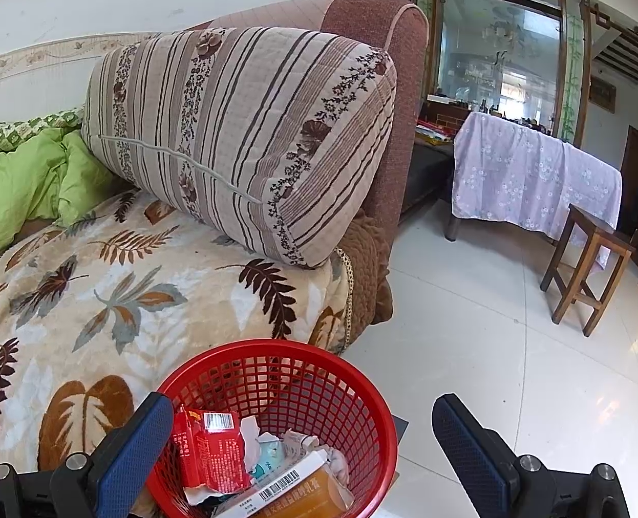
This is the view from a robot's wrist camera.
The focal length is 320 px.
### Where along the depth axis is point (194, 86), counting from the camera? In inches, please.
16.5 in

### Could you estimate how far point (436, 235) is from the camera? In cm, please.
171.7 cm

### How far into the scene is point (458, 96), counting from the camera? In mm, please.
2954 mm

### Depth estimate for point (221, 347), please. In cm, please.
28.4 cm

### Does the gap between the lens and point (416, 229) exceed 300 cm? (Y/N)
N

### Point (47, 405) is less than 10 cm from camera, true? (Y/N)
N

